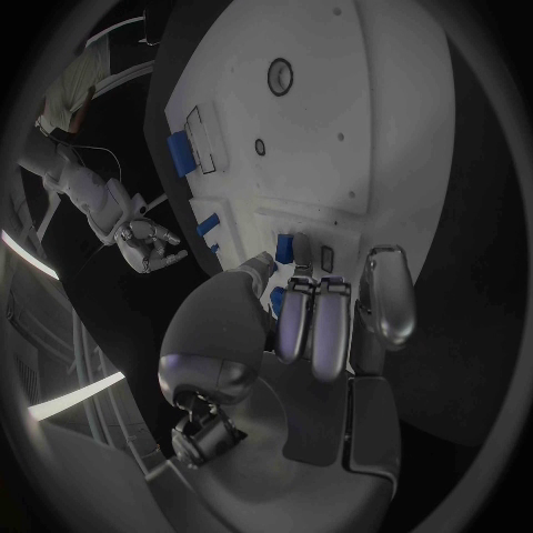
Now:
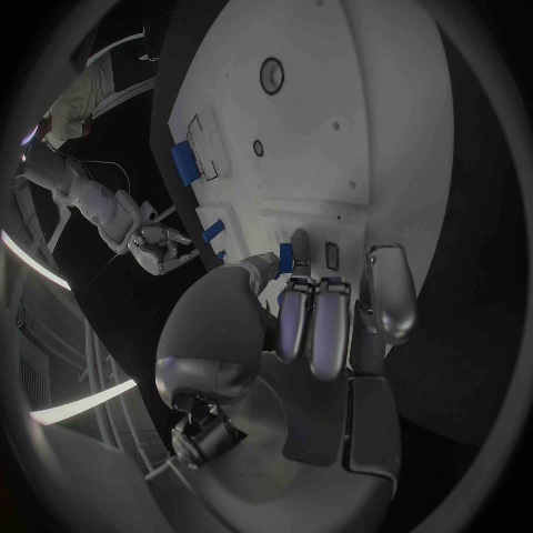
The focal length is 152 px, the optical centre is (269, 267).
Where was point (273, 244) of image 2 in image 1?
[269, 243]
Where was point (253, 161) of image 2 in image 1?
[254, 159]
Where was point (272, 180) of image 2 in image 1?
[272, 180]
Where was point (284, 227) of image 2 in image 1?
[281, 227]
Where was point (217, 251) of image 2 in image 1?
[210, 245]
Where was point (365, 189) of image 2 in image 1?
[364, 199]
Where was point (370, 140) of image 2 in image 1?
[372, 153]
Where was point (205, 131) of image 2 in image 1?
[206, 124]
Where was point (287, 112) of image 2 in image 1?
[292, 116]
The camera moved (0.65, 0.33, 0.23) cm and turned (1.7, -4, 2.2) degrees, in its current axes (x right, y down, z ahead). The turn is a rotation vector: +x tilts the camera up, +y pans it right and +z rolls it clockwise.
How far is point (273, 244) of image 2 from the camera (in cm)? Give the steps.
Match in image 1: (269, 243)
Lens distortion: small
Corrected for the turn = (269, 243) rotated by (-1.7, 4, -2.2) degrees = (279, 247)
Disparity in x = 279 - 273 = 6 px, too small to triangulate
Depth by eye ≈ 17.3 cm
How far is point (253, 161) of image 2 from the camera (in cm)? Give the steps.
Match in image 1: (254, 159)
Lens distortion: too large to triangulate
Depth by eye ≈ 12.7 cm
